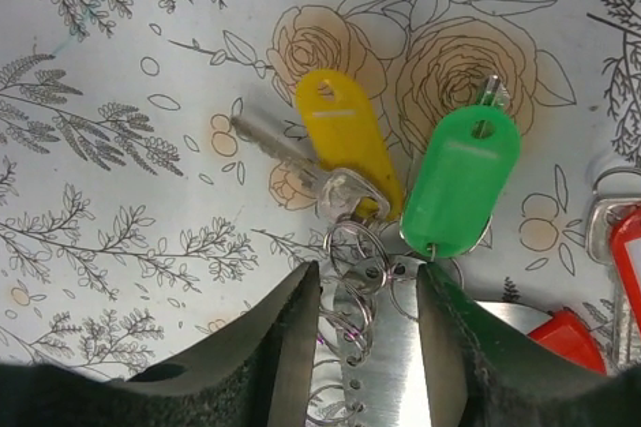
Rotate this image 180 degrees: would the perforated metal strip at [388, 420] then appear lower than the yellow-tagged key at [340, 141]?
1: yes
2: no
=> 2
Suppose a straight sweep across the picture passes the green-tagged key at [463, 182] and then the yellow-tagged key at [340, 141]. Does it end on the left or right side?
1: left
2: right
=> 1
If the two objects switched spots, which would shift right in the camera's view, the yellow-tagged key at [340, 141] or the green-tagged key at [463, 182]?
1: the green-tagged key
2: the yellow-tagged key
=> 2
